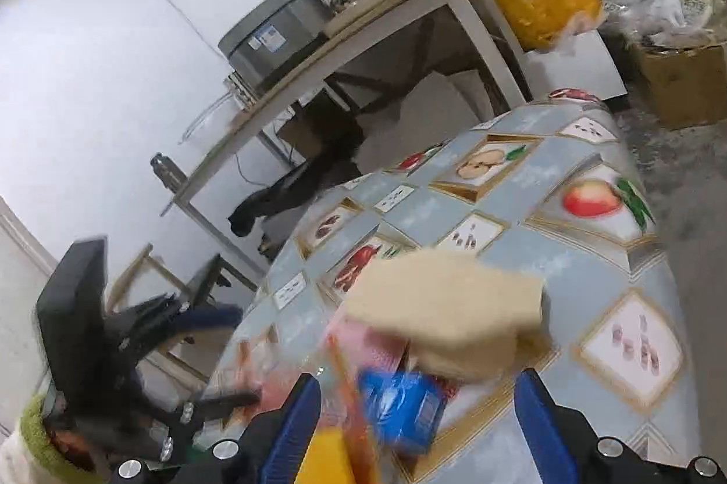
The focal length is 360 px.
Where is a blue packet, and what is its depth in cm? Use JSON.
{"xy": [401, 411], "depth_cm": 21.8}
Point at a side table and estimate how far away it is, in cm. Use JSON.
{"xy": [360, 39], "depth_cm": 54.2}
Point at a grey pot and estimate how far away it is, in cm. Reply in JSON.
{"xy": [276, 39], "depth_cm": 60.2}
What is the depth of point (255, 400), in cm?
20.1
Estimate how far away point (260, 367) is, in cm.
42.6
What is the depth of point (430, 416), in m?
0.228
